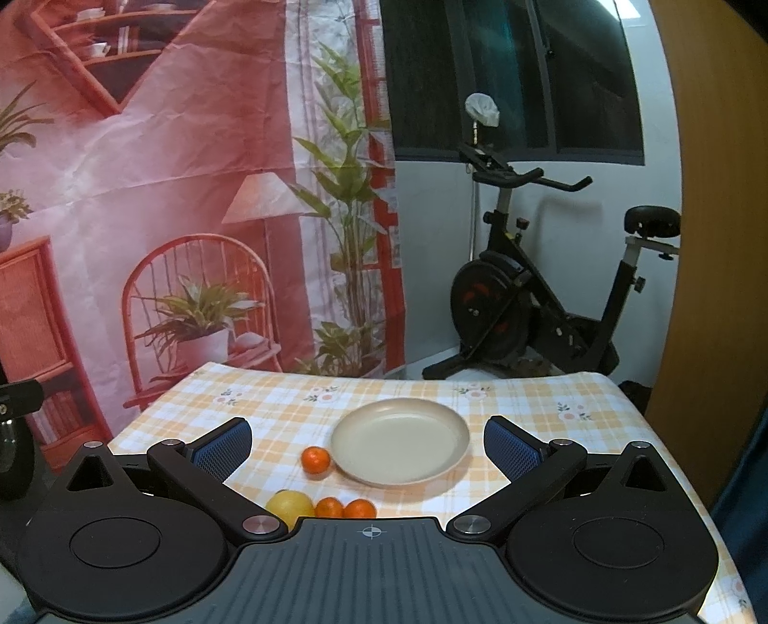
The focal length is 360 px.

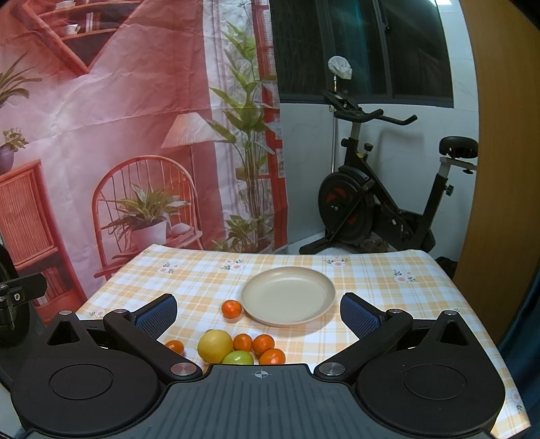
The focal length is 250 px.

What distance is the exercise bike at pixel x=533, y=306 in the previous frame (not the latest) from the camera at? 1.343 m
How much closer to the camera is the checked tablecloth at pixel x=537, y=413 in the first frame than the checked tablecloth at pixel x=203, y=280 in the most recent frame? 0.090 m
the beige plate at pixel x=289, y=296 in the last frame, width 0.198 m
